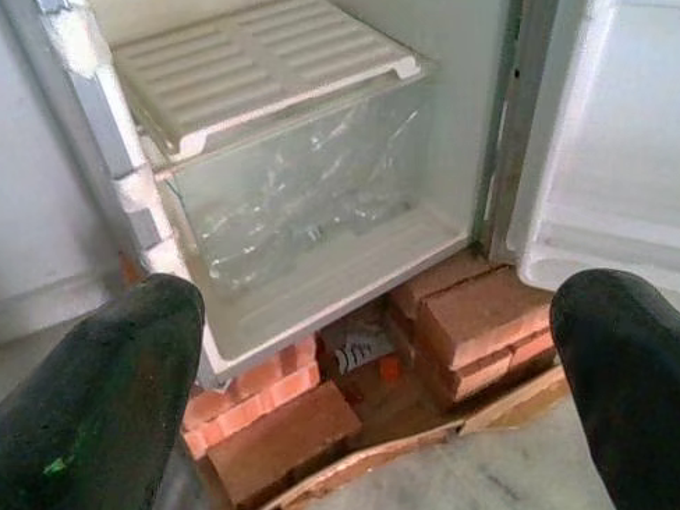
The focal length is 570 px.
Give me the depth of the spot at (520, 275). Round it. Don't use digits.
sixty-eight centimetres
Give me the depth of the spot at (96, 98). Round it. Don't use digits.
forty centimetres
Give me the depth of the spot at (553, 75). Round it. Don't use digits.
fifty-four centimetres
